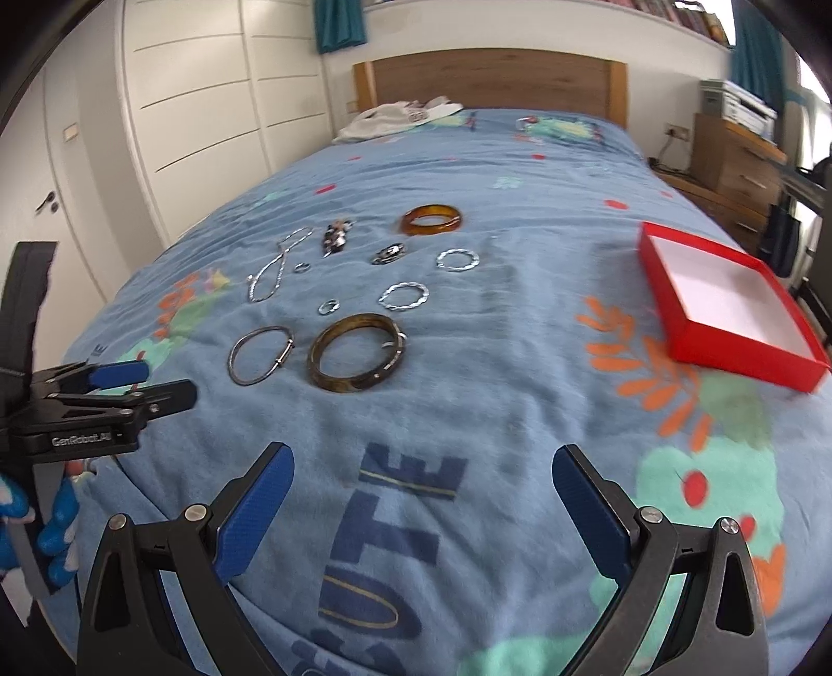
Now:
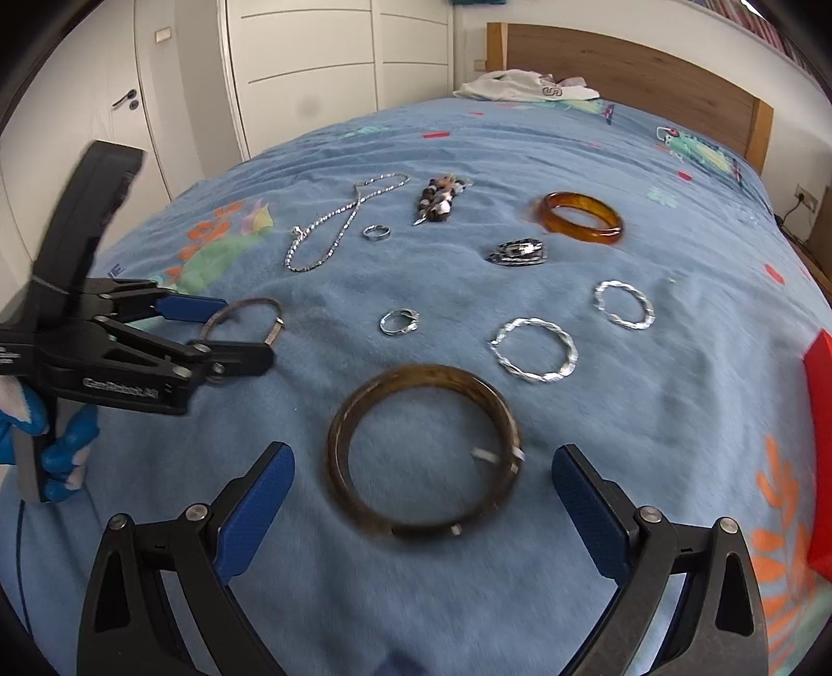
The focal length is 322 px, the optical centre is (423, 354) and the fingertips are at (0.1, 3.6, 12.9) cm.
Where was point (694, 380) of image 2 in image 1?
[505, 280]
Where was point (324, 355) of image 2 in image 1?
[293, 334]
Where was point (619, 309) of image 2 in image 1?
[453, 263]
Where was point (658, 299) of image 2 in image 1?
[483, 250]
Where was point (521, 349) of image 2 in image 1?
[396, 298]
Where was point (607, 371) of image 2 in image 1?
[446, 293]
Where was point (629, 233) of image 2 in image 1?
[467, 218]
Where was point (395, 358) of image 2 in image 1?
[332, 321]
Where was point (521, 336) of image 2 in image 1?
[395, 293]
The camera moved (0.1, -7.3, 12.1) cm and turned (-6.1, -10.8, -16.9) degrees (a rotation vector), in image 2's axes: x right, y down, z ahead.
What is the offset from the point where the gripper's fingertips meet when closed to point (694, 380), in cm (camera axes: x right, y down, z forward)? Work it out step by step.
In image 1: (505, 280)
Lens distortion: too large to triangulate
Depth ~ 12.1 cm
Right of the camera ~ 14.0 cm
Down from the camera ~ 1.3 cm
From the fingertips = (right, down, depth) - fingertips = (14.0, 1.3, 12.1) - (0.1, 3.6, 12.9) = (13.9, -2.3, -0.8) cm
Would the fingertips close on that exact spot? no
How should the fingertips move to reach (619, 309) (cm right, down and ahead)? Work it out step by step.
In image 1: (453, 263)
Lens distortion: too large to triangulate
Depth ~ 16.0 cm
Right of the camera ~ 11.3 cm
Down from the camera ~ -2.6 cm
From the fingertips = (right, down, depth) - fingertips = (11.3, -2.6, 16.0) - (0.1, 3.6, 12.9) = (11.2, -6.2, 3.1) cm
Would the fingertips close on that exact spot? no
